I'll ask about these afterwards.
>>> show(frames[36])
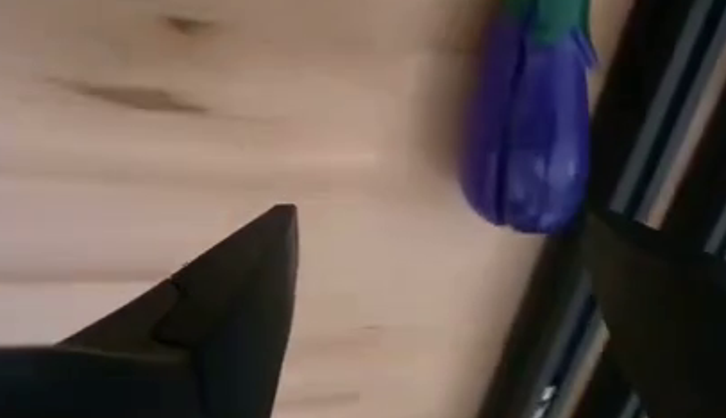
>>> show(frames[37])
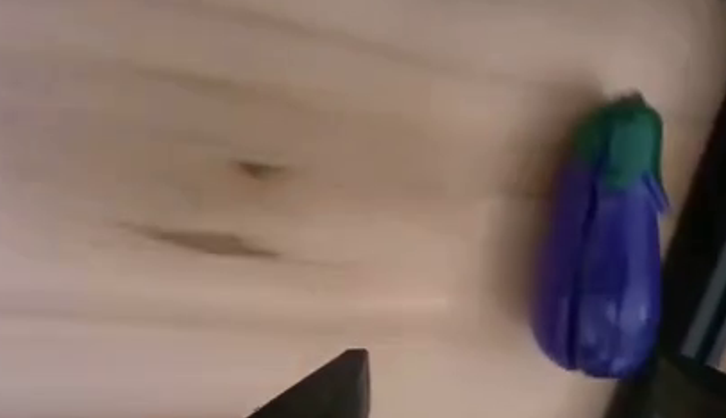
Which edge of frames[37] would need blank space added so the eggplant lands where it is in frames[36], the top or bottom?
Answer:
bottom
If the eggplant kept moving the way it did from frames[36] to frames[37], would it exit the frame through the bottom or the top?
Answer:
the bottom
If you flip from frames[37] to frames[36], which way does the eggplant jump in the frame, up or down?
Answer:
up
